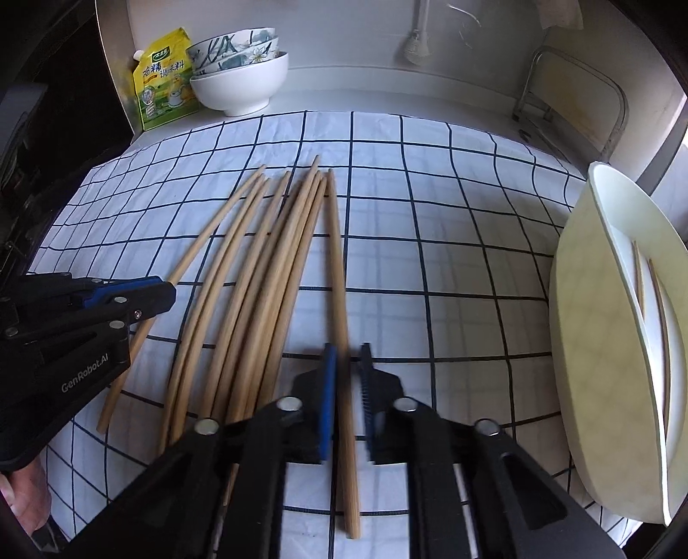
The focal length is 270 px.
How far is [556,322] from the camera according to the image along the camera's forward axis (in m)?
0.115

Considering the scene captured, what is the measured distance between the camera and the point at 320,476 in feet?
0.325

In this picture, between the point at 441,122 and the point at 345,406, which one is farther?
the point at 441,122

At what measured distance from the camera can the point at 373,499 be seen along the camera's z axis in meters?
0.093

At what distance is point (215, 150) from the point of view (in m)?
0.219

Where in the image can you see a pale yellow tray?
[576, 301]

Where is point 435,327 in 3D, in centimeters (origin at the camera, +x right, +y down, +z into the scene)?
(4.9, 1.9, 13.6)

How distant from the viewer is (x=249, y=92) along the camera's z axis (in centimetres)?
23.6

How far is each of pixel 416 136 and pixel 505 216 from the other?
0.360ft

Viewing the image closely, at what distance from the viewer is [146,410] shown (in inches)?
4.21

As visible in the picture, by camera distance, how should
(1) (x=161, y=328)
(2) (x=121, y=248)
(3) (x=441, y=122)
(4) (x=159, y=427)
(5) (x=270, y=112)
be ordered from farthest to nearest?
(5) (x=270, y=112) > (3) (x=441, y=122) > (2) (x=121, y=248) > (1) (x=161, y=328) > (4) (x=159, y=427)

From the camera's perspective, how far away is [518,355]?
12.6 centimetres

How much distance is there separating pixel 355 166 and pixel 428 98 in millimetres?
261

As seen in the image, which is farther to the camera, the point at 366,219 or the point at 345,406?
the point at 366,219

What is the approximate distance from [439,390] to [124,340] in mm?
141

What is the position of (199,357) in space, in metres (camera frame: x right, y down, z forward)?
(-0.078, 0.035, 0.124)

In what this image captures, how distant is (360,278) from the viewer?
0.150 m

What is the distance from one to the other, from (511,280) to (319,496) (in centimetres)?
16.9
